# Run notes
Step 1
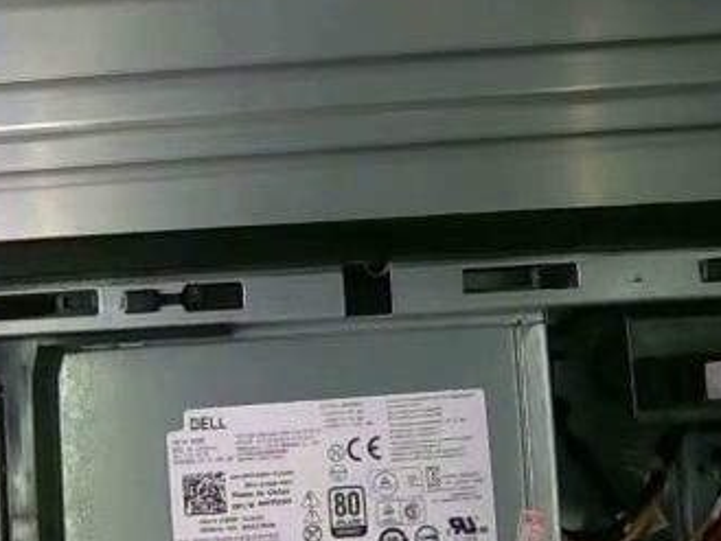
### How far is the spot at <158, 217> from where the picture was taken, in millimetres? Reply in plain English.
Close to 373 mm.

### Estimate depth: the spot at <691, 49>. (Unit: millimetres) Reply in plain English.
Roughly 414 mm from the viewpoint.

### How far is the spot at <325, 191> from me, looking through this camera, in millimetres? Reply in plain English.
Roughly 383 mm from the viewpoint.

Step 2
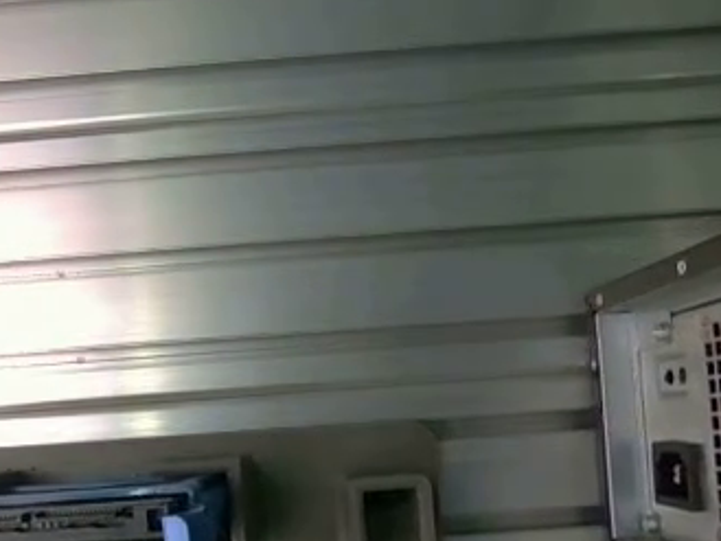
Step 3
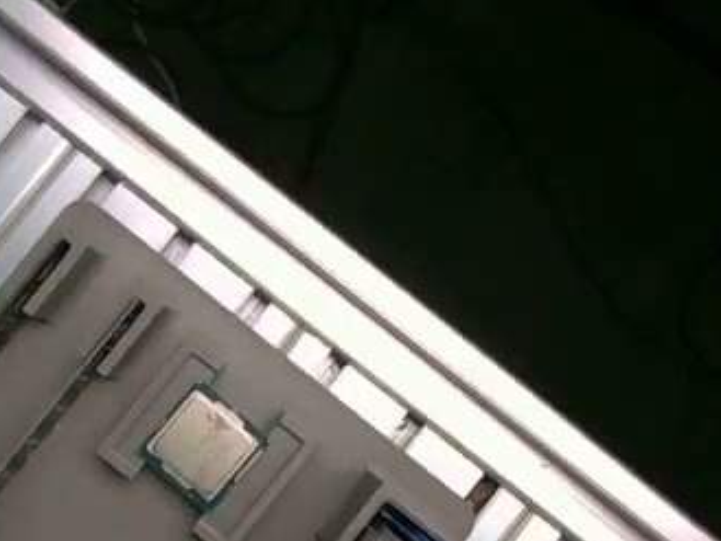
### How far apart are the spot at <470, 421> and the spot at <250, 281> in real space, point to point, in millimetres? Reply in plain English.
Estimated: 106 mm.

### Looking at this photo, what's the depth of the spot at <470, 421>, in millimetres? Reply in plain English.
Approximately 357 mm.

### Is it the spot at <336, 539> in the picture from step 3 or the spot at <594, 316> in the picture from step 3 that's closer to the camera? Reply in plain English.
The closer one is the spot at <336, 539> in the picture from step 3.

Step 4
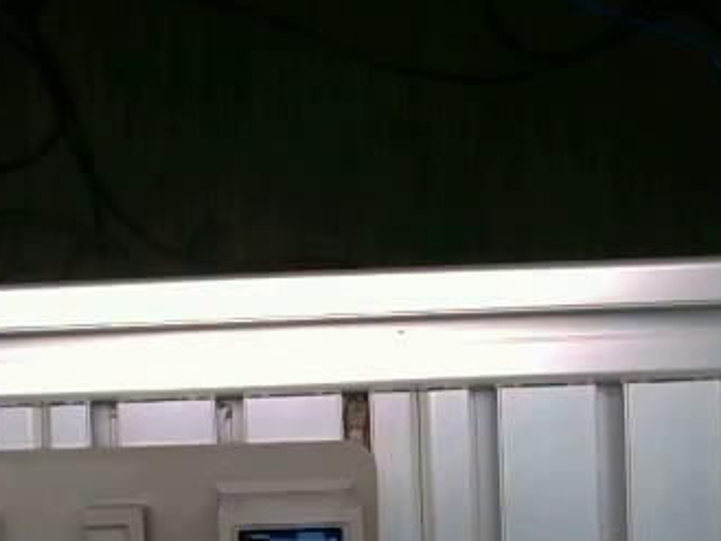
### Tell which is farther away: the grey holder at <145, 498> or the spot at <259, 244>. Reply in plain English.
The farther one is the spot at <259, 244>.

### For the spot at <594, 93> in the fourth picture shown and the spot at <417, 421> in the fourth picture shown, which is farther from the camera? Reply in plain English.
Looks like the spot at <594, 93> in the fourth picture shown.

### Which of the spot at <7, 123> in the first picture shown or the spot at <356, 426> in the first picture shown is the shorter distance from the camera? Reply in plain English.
The spot at <356, 426> in the first picture shown is closer.

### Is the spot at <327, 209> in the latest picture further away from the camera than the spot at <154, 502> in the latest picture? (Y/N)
Y

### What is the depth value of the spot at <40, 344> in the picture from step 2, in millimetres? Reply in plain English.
355 mm.

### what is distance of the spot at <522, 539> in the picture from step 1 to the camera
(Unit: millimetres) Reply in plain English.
Roughly 208 mm.

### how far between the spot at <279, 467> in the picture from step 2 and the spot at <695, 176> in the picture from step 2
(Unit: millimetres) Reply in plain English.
Approximately 215 mm.

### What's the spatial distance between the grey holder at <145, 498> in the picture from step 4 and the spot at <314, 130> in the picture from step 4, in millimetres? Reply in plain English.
Straight line: 914 mm.

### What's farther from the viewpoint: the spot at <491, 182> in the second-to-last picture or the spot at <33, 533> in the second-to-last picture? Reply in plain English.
The spot at <491, 182> in the second-to-last picture, it's more distant.

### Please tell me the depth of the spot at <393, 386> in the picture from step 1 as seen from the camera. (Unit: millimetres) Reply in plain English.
211 mm from the camera.

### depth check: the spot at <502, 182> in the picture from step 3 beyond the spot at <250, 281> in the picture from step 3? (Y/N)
Y

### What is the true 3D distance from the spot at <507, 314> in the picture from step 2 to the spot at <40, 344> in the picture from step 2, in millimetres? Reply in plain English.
198 mm or so.

